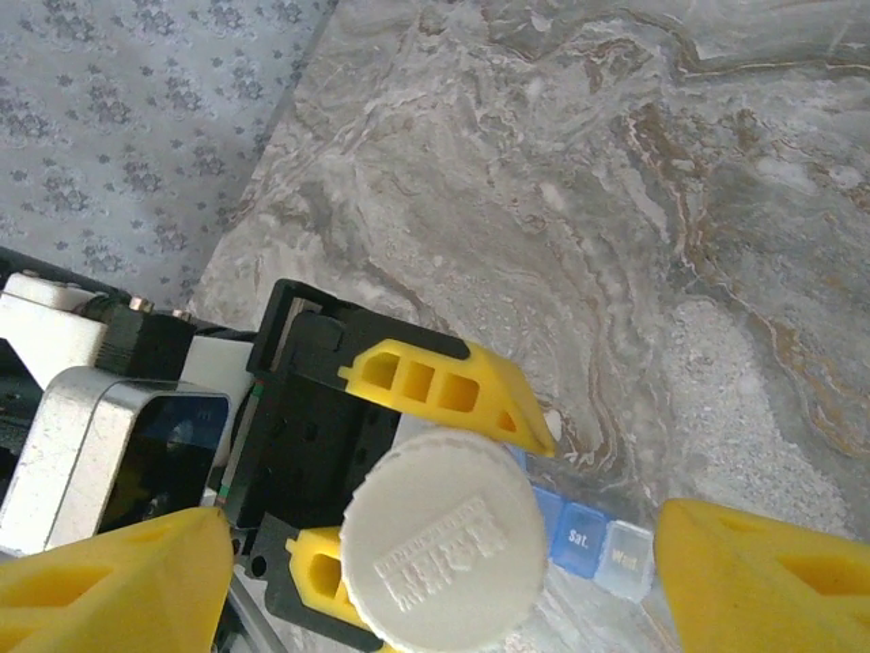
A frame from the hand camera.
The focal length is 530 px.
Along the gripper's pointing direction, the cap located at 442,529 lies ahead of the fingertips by 0.008 metres.
